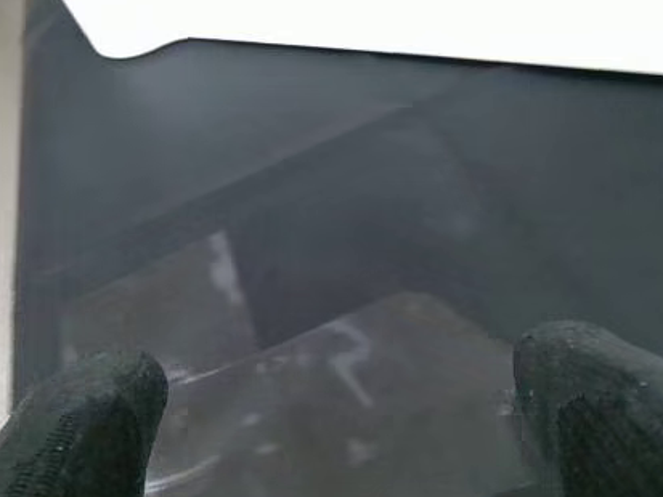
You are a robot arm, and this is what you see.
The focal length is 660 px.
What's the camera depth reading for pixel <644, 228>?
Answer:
23 centimetres.
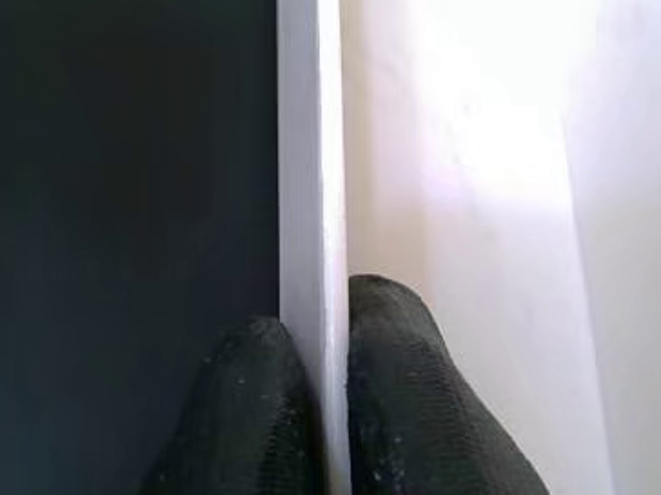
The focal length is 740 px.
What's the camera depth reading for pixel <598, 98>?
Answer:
16 centimetres.
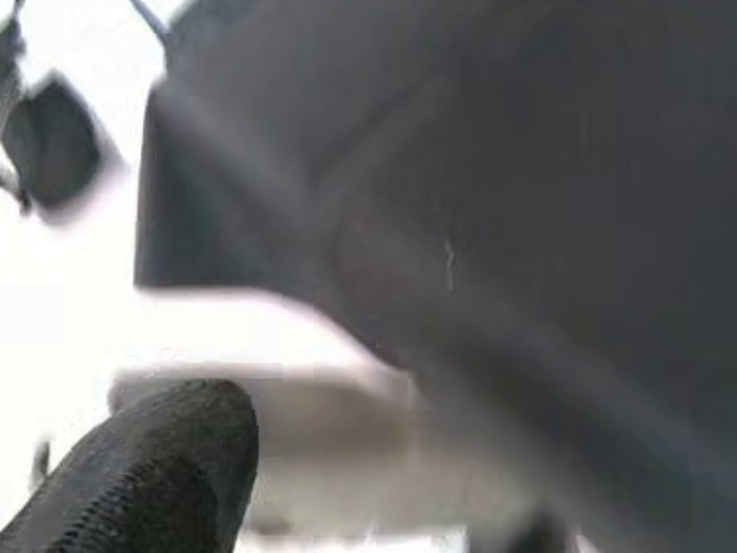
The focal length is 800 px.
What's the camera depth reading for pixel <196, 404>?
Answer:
9 centimetres.
